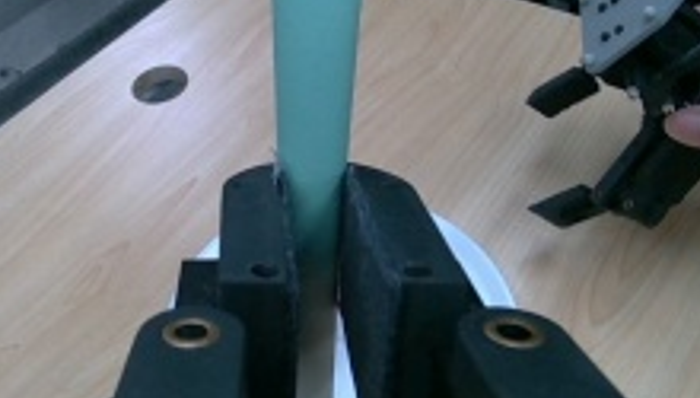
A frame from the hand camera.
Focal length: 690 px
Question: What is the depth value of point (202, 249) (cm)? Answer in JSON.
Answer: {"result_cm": 46.2}

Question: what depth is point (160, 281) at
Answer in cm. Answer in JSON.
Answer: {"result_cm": 44.7}

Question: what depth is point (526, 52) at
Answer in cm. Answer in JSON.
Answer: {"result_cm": 57.7}

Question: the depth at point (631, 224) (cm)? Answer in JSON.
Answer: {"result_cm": 46.6}

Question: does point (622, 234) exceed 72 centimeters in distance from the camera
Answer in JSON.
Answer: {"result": false}

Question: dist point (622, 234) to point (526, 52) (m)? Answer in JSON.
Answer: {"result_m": 0.183}

